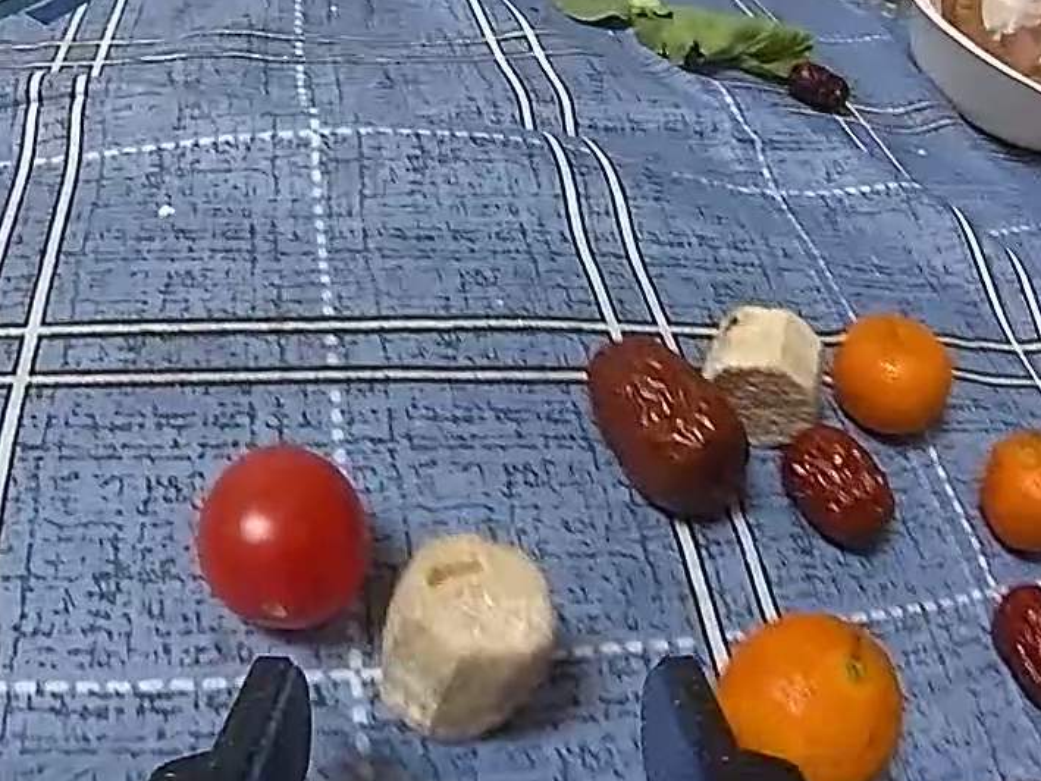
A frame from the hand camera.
Q1. Give your best guess for how wide the smooth red tomato at column 281, row 524 is. Reply in plain English.
A1. For the smooth red tomato at column 281, row 524, the width is 2.8 cm.

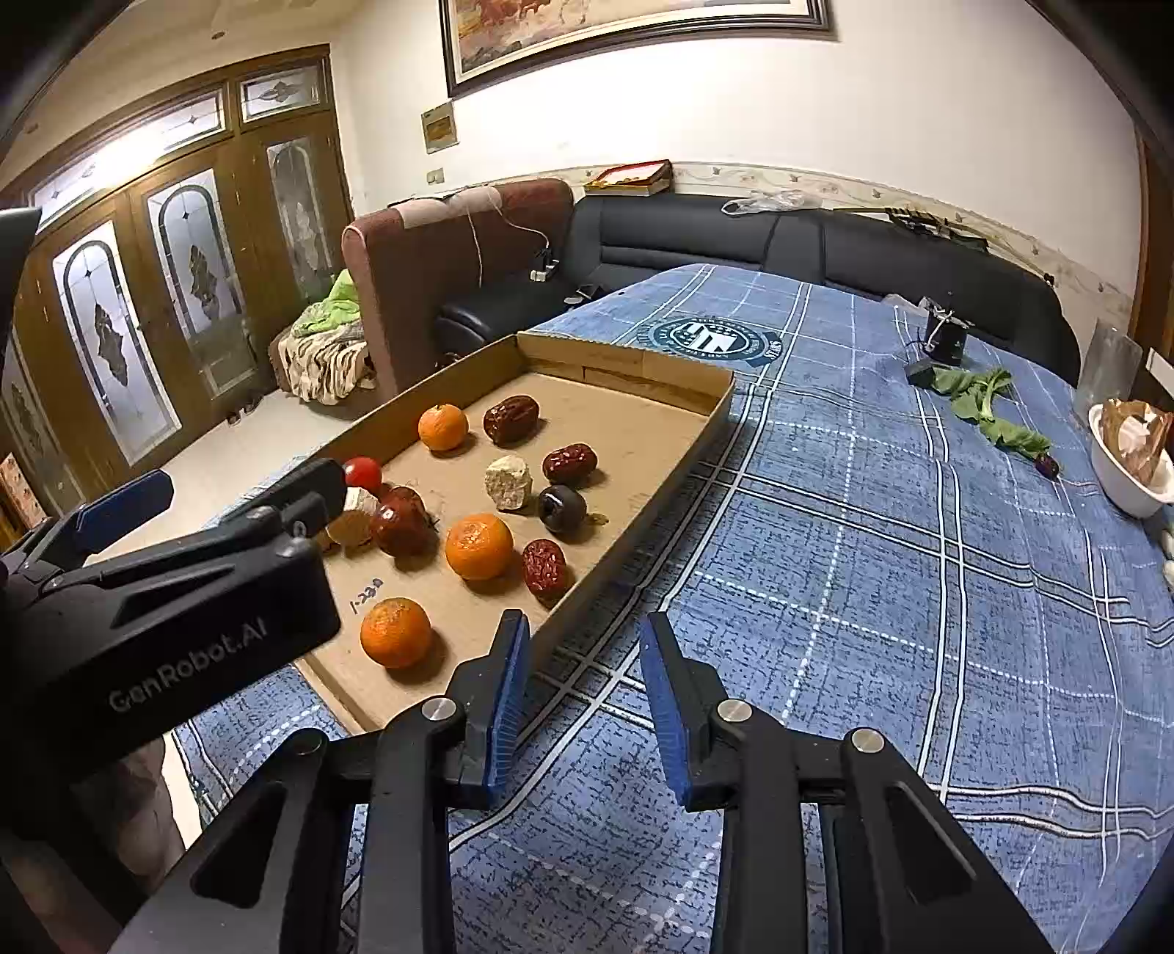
Q2. Give your best guess for how wide the orange at column 478, row 548 is. Reply in plain English.
A2. For the orange at column 478, row 548, the width is 3.2 cm.

